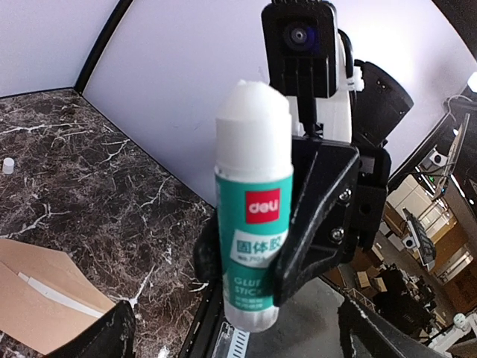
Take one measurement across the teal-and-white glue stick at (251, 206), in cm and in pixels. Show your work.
True size ≈ 2.5 cm
Edge pixels: (217, 206), (290, 206)
Size in pixels = 290 - 217 = 73 px
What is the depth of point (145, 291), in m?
0.411
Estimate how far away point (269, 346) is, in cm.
47.5
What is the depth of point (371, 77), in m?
0.167
